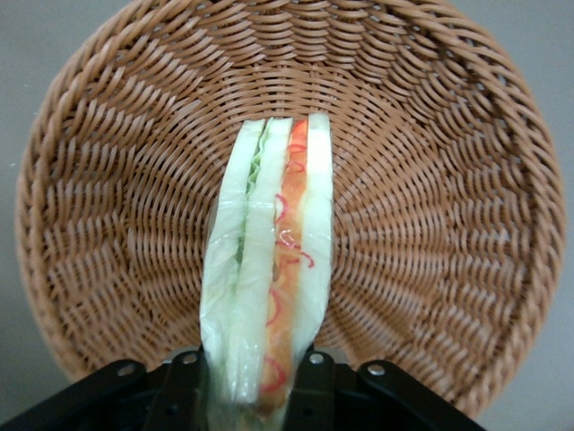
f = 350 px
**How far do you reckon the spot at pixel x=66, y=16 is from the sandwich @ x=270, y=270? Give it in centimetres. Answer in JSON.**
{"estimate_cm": 21.3}

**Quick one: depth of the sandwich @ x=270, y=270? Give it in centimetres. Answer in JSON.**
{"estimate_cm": 13.6}

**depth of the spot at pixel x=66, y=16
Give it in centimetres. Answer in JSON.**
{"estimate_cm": 21.7}

